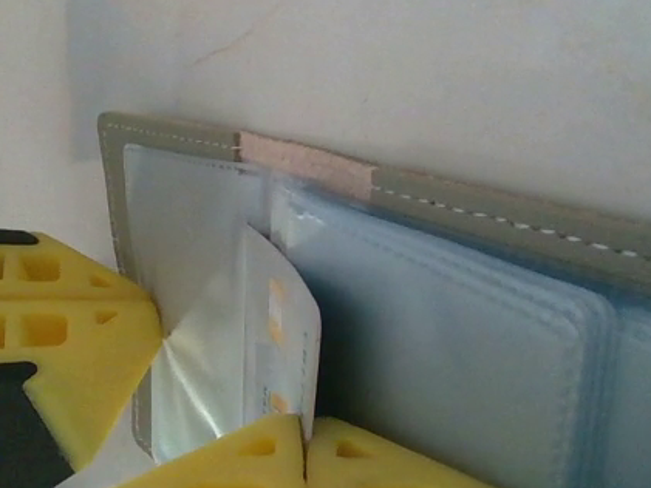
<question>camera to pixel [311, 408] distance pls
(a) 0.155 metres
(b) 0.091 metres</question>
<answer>(b)</answer>
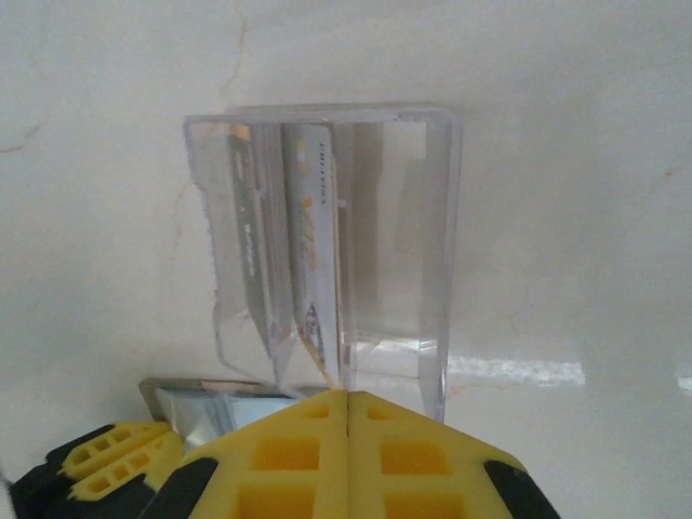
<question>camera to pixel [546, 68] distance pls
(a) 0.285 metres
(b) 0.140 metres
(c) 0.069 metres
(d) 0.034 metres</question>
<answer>(b)</answer>
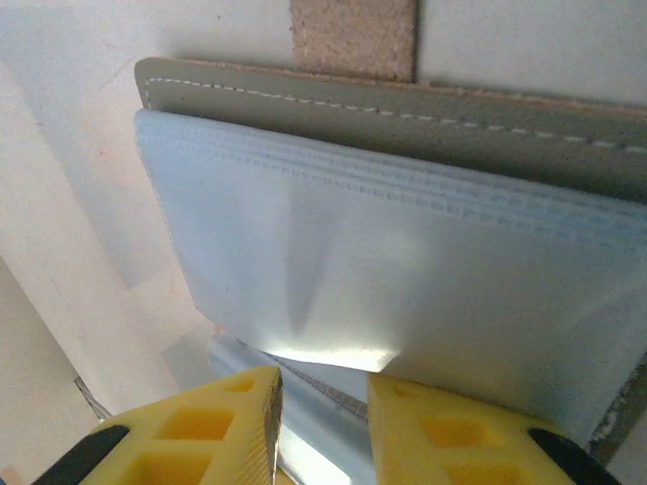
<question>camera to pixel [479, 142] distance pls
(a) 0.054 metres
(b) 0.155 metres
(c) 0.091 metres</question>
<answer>(a)</answer>
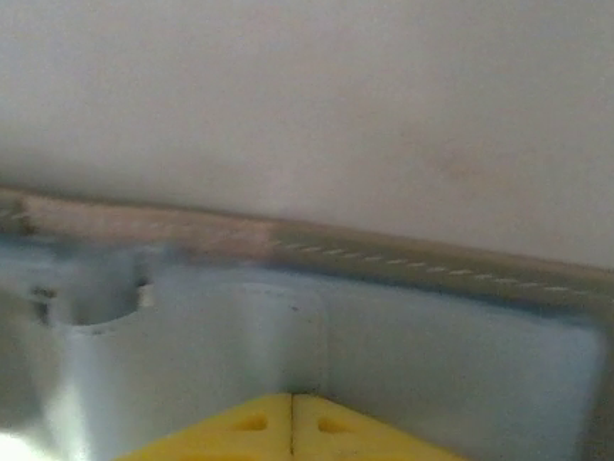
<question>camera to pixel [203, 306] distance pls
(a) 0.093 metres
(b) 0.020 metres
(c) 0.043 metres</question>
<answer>(a)</answer>
